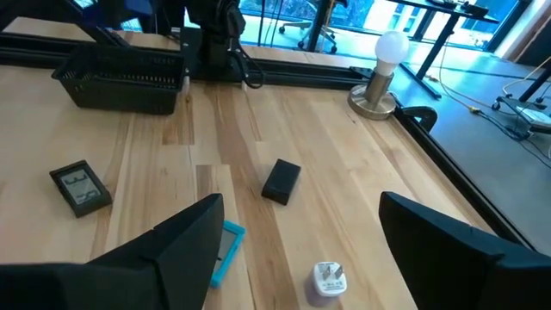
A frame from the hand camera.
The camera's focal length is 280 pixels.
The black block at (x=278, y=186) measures 3.4 centimeters across.
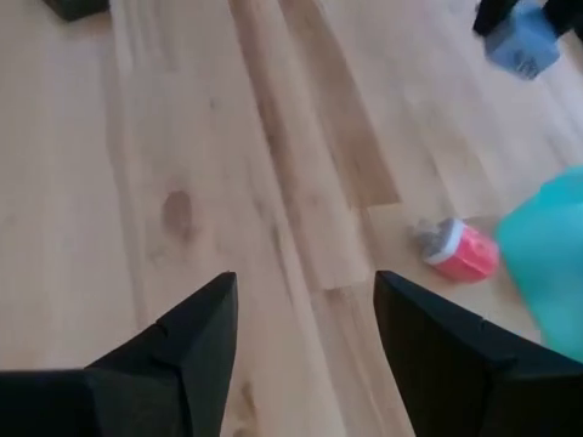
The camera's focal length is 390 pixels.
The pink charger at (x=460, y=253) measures 3.4 centimeters across.
